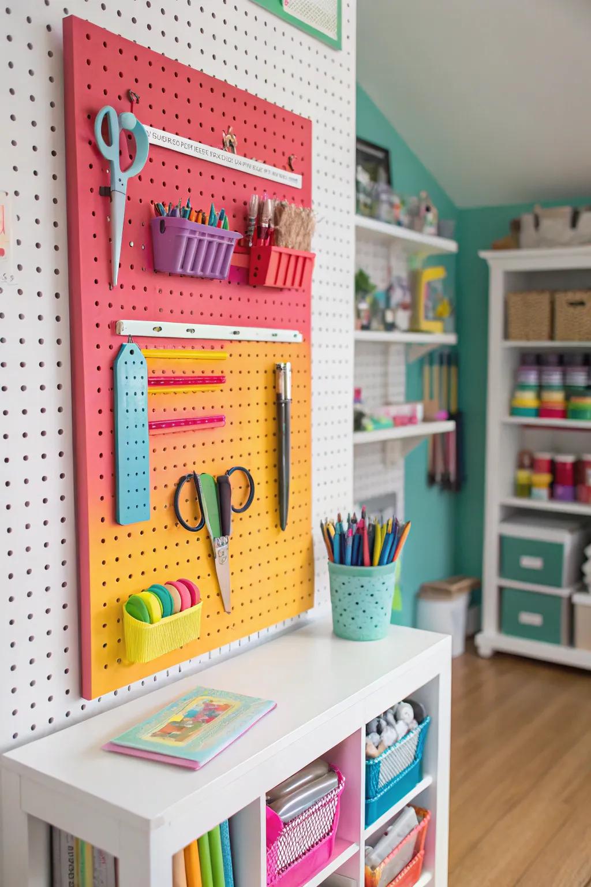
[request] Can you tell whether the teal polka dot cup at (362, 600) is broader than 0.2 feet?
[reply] Yes
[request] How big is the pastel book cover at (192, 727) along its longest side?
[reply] Approx. 0.7 feet
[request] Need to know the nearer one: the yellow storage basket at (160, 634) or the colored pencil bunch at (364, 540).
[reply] The yellow storage basket
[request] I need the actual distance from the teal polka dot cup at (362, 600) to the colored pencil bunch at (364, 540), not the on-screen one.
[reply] Approx. 0.3 feet
